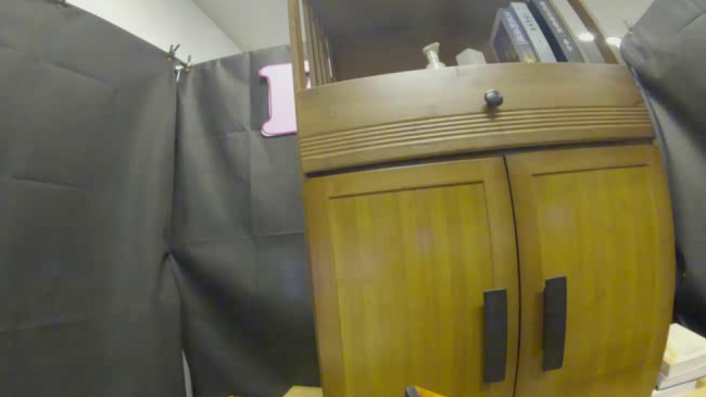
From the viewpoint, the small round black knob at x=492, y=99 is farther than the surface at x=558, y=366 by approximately 3.4 inches.
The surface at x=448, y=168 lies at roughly 14.7 inches from the camera.
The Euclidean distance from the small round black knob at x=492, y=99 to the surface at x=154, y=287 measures 43.5 inches.
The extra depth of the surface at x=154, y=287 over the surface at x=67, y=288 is 11.0 inches.
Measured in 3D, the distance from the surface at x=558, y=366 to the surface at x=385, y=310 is 8.3 inches.
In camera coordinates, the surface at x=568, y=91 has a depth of 14.3 inches.
